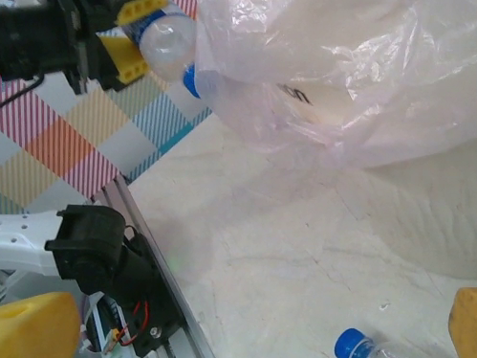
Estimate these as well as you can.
Operator: The held bottle at x=166, y=40 is where the thin plastic liner at x=338, y=64 has to end up. Which way does it move, left or right? Return JSON.
Robot: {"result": "left"}
Operator: To reach the held bottle at x=166, y=40, which is stationary, would the thin plastic liner at x=338, y=64 move closer to the camera or farther from the camera? Return JSON.
Robot: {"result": "farther"}
